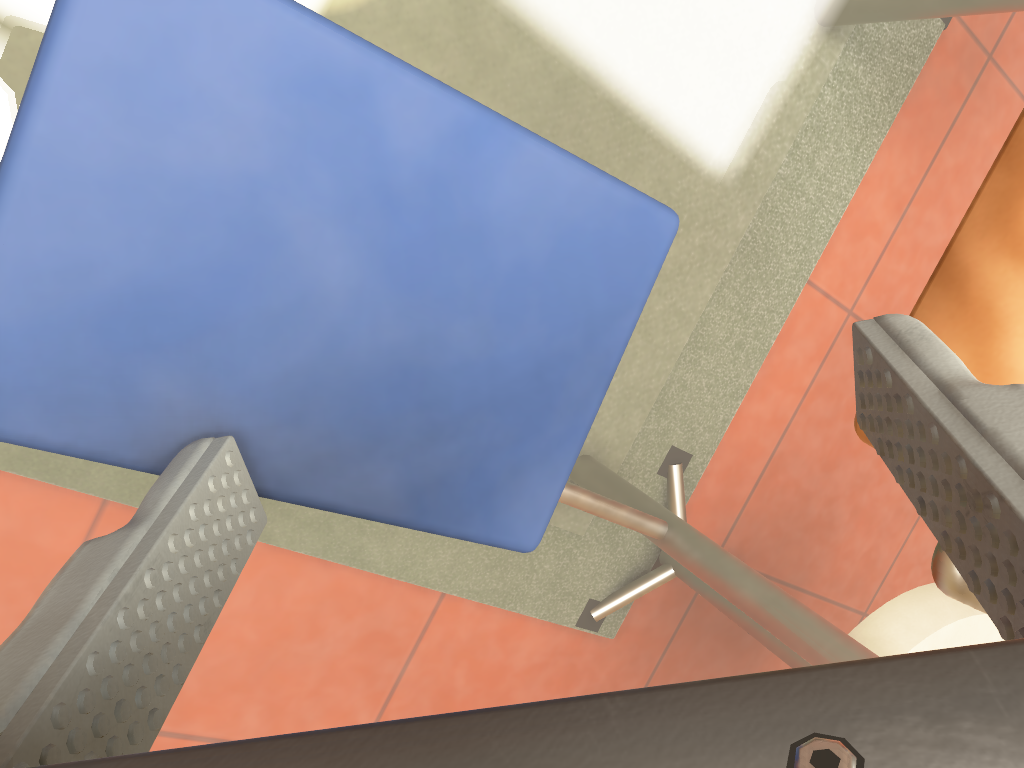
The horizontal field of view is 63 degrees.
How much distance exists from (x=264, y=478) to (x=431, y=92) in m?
0.08

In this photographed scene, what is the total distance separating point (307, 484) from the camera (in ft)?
0.56

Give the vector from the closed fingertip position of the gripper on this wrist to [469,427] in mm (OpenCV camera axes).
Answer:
(-14, 2, 32)

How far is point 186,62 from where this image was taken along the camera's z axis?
0.14m

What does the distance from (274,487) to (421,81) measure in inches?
3.30

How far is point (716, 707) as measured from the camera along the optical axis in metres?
0.06

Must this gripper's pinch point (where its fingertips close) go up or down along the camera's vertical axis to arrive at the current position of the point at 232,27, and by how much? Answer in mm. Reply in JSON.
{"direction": "up", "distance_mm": 67}

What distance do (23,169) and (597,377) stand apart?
4.74 inches

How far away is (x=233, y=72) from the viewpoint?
142 millimetres

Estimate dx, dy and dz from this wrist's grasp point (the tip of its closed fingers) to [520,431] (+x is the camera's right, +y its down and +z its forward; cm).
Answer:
(-0.3, 0.3, 3.8)

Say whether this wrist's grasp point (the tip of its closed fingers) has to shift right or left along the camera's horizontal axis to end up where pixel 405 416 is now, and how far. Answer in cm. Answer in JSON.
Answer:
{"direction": "left", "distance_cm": 2.7}

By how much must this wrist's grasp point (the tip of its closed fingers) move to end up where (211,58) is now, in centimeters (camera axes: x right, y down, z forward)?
(-5.5, -6.2, -1.3)

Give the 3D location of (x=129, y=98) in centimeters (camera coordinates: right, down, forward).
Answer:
(-6.2, -4.6, 13.6)

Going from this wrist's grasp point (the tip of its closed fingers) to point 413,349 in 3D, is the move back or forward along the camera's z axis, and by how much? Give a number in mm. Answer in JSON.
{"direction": "forward", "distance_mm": 20}

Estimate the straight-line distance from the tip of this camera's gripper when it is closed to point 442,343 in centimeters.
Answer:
3.4

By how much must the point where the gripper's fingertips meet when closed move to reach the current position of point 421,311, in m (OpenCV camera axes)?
(-0.023, -0.023, 0.018)

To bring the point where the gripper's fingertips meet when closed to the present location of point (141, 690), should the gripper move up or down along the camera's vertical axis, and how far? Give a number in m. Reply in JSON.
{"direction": "down", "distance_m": 0.034}

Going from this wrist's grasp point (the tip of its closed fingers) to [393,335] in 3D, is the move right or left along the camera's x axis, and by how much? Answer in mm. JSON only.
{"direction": "left", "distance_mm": 29}

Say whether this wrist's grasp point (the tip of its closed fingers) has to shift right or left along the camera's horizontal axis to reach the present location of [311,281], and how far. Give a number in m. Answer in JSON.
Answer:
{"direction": "left", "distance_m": 0.043}

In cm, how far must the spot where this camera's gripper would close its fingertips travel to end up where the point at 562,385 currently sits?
4.1
